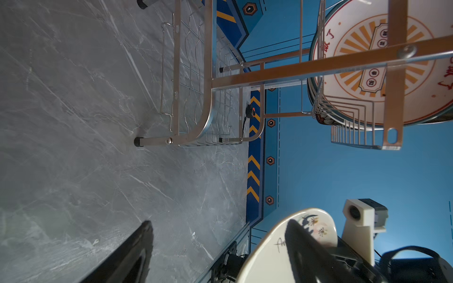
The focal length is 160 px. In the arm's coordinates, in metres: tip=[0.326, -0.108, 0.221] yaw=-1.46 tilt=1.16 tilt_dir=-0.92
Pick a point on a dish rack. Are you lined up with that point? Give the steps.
Dish rack: at (205, 115)
Where the gripper would land if lowered vertically: (61, 187)
Gap right in the picture ~ 0.088 m
Gap up in the picture ~ 0.082 m
Picture right, in the arm's axes = (cos(yaw), sin(yaw)) = (cos(-1.46), sin(-1.46)) = (0.111, -0.994)
Picture up, in the arm's axes = (-sin(yaw), cos(yaw)) = (0.994, 0.111)
Move = gap right * picture right + gap up * picture up = 0.088 * (0.111, -0.994) + 0.082 * (0.994, 0.111) = (0.091, -0.078) m
Goal = tip + move = (0.326, -0.108) + (0.091, -0.078) = (0.417, -0.186) m
Distance to move = sqrt(0.091**2 + (-0.078)**2) = 0.120 m
Lined up (within 0.02 m)? 0.120 >= 0.02, so no
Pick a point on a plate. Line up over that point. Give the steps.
Plate: at (356, 21)
Where the gripper would land if lowered vertically: (61, 187)
Gap right in the picture ~ 0.228 m
Gap up in the picture ~ 0.226 m
Picture right, in the arm's axes = (cos(yaw), sin(yaw)) = (cos(-1.46), sin(-1.46)) = (0.111, -0.994)
Picture up, in the arm's axes = (-sin(yaw), cos(yaw)) = (0.994, 0.111)
Move = gap right * picture right + gap up * picture up = 0.228 * (0.111, -0.994) + 0.226 * (0.994, 0.111) = (0.250, -0.202) m
Goal = tip + move = (0.326, -0.108) + (0.250, -0.202) = (0.576, -0.310) m
Distance to move = sqrt(0.250**2 + (-0.202)**2) = 0.321 m
Lined up before the move (within 0.02 m)? 0.321 >= 0.02, so no
